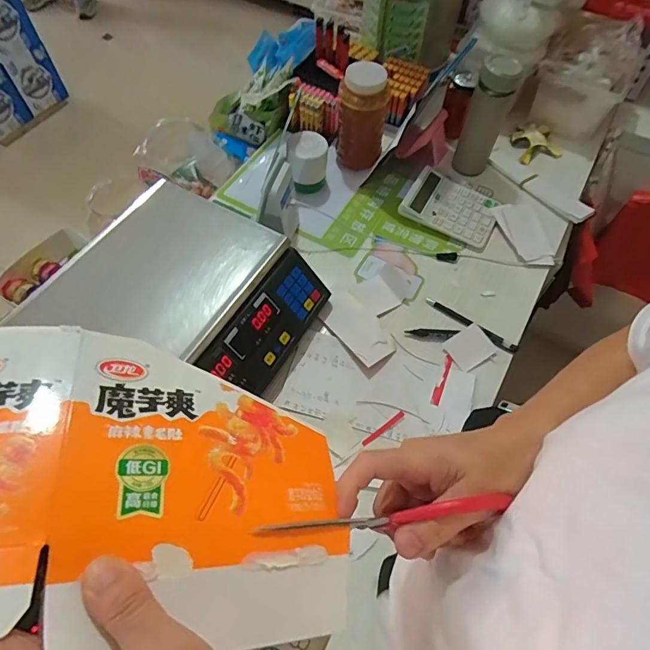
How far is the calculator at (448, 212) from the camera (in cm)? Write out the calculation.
Edges: (409, 188), (492, 230)
Actual span ≈ 16.8 cm
Span in the image = √((492 - 409)² + (230 - 188)²) = 93 px
Focal length ≈ 450 px
Depth = focal length × actual span / span in the image = 450 × 16.8 / 93 = 81.3 cm
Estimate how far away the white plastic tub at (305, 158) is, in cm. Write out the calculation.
Edges: (307, 130), (307, 193)
Actual span ≈ 11.5 cm
Span in the image = 193 - 130 = 63 px
Depth = focal length × actual span / span in the image = 450 × 11.5 / 63 = 82.1 cm
